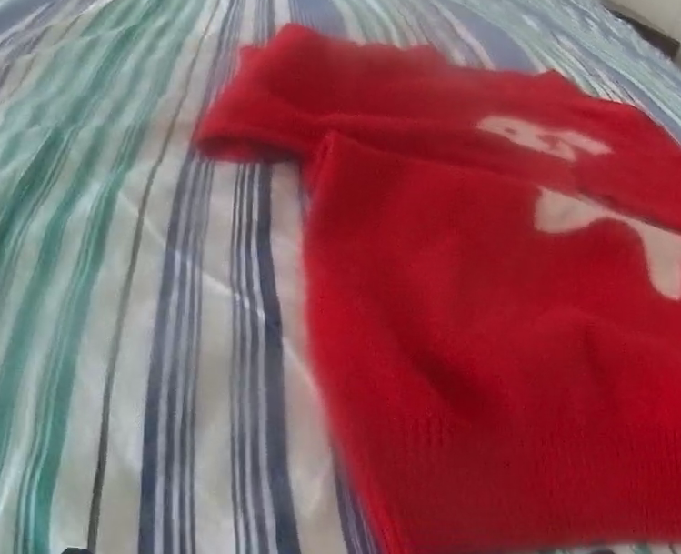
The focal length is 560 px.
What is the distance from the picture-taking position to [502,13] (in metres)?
0.789

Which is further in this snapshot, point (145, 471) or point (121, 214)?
point (121, 214)

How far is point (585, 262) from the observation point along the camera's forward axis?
0.944ft

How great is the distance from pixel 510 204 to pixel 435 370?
134mm

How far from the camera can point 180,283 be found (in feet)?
0.686

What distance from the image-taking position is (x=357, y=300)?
8.78 inches

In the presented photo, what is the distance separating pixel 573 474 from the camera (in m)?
0.178

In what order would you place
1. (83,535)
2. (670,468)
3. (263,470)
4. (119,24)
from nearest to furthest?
(83,535)
(263,470)
(670,468)
(119,24)

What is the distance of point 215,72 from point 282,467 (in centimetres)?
30.7

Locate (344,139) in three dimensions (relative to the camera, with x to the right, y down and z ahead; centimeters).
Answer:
(0.2, -7.4, 29.6)

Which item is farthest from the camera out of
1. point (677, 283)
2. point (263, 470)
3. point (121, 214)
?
point (677, 283)

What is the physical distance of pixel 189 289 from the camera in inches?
8.17

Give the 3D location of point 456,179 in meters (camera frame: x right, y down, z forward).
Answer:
(0.062, -0.054, 0.297)

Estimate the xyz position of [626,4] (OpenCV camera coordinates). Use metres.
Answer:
(1.086, -1.123, 1.808)

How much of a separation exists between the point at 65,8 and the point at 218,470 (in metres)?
0.520

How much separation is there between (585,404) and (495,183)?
140mm

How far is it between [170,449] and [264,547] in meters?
0.041

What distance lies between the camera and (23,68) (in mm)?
350

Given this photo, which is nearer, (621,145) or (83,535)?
(83,535)

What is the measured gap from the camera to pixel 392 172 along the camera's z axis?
0.972ft

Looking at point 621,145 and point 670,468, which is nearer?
point 670,468

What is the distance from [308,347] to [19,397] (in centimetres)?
10.2

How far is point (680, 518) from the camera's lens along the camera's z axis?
173 mm
